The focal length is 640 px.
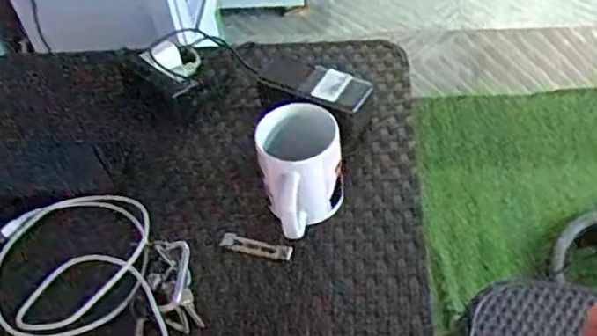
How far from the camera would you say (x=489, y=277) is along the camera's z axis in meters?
1.375

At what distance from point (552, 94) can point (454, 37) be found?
1.024ft

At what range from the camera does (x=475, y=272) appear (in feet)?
4.516

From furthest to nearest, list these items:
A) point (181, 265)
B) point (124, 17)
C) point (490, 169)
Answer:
point (490, 169) → point (124, 17) → point (181, 265)

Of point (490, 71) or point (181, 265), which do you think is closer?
point (181, 265)

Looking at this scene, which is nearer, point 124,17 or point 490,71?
point 124,17

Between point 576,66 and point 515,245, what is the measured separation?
52.5 cm

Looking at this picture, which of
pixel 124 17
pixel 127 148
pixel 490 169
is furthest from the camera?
pixel 490 169

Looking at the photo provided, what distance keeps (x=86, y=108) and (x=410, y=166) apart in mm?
370

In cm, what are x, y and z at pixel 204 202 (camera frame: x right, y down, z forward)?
(-10.2, 3.8, 69.4)

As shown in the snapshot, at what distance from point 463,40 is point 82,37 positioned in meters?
0.931

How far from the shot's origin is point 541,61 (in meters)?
1.614

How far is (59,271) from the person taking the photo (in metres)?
0.627

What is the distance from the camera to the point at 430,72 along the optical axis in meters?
1.658

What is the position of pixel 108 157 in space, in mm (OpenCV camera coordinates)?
(-211, -11, 711)

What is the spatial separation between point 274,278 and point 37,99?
1.114 ft

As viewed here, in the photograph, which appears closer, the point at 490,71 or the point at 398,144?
the point at 398,144

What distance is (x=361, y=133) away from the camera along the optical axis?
726 mm

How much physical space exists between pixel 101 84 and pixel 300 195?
0.296 m

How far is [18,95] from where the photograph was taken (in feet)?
2.315

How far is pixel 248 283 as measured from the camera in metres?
0.610

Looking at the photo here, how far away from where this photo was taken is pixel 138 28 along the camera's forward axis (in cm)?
120.2

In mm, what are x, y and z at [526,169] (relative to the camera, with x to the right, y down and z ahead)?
(558, 3, 1567)
